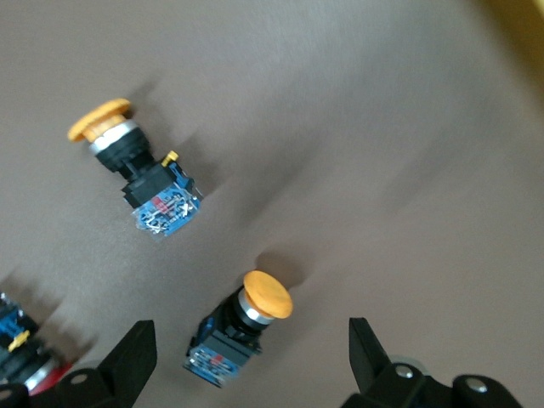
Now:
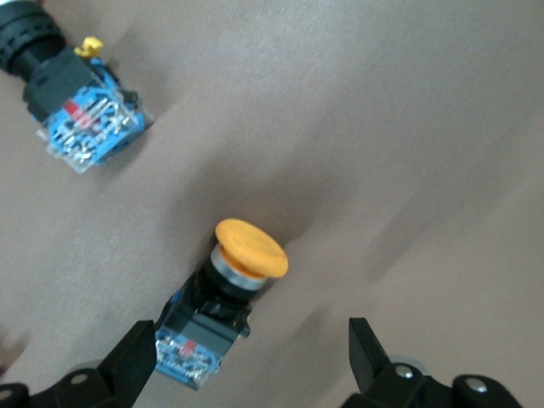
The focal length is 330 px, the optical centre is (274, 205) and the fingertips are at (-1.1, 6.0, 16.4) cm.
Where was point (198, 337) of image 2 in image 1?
[225, 353]
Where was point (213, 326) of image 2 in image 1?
[236, 346]
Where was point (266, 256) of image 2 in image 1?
[277, 302]
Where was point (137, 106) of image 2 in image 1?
[192, 188]
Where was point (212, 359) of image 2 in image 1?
[233, 368]
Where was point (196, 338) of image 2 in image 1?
[224, 354]
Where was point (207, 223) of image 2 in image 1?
[236, 268]
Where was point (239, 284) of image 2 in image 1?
[256, 320]
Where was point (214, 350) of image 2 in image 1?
[235, 362]
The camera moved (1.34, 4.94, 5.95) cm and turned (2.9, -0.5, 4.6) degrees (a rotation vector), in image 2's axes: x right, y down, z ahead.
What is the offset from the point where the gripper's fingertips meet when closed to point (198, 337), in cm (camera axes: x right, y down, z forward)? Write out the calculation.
Same point in image 1: (225, 353)
Lens distortion: small
With the camera's turn undone = (225, 353) rotated by (-2.9, 0.5, -4.6) degrees = (240, 377)
Parallax in x = 240 - 198 = 42 px
Pixels from centre = 240 - 274 = -34 px
Depth = (focal length * move right - pixels from centre * move ahead) / parallax = (330 * 1.34 - (-34) * 5.95) / 42 = (442.2 - (-202.3)) / 42 = 644.5 / 42 = 15.3 cm
Right of the camera = (x - centre x) * depth / focal length = (198 - 274) * 15.3 / 330 = -3.5 cm
Down from the camera = (y - centre y) * depth / focal length = (337 - 205) * 15.3 / 330 = 6.1 cm
Offset = (right, down, depth) - fingertips = (-3.5, 6.1, 15.3) - (-1.1, 6.0, 16.4) = (-2.4, 0.1, -1.1) cm
If I closed now, would that point be between the fingertips? maybe
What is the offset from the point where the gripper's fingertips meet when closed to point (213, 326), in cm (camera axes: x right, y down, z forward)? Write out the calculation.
Same point in image 1: (236, 346)
Lens distortion: small
With the camera's turn undone = (236, 346) rotated by (-2.9, 0.5, -4.6) degrees = (250, 369)
Parallax in y = 369 - 326 = 43 px
Pixels from centre = 369 - 205 = 164 px
Depth = (focal length * move down - pixels from centre * move ahead) / parallax = (330 * 4.94 - 164 * 5.95) / 43 = (1630.2 - 975.8) / 43 = 654.4 / 43 = 15.2 cm
Right of the camera = (x - centre x) * depth / focal length = (213 - 274) * 15.2 / 330 = -2.8 cm
Down from the camera = (y - centre y) * depth / focal length = (326 - 205) * 15.2 / 330 = 5.6 cm
Offset = (right, down, depth) - fingertips = (-2.8, 5.6, 15.2) - (-1.1, 6.0, 16.4) = (-1.7, -0.4, -1.2) cm
If I closed now, would that point be between the fingertips? yes
